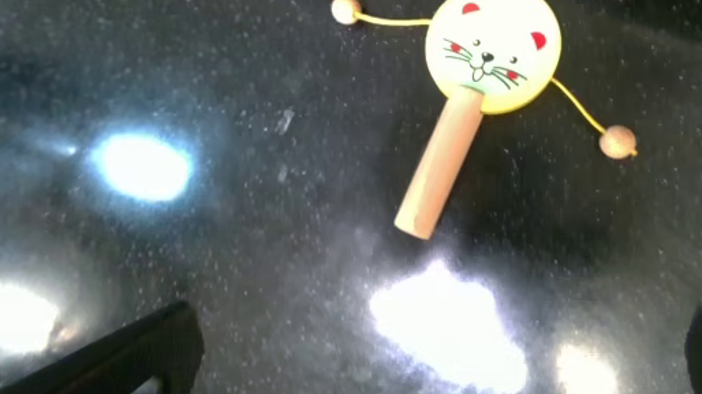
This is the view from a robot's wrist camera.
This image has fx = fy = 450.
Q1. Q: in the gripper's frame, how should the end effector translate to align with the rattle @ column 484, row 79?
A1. Right: 2.4cm and up: 2.8cm

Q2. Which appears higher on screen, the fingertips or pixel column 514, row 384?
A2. The fingertips

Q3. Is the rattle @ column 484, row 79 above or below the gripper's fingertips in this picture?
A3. Above

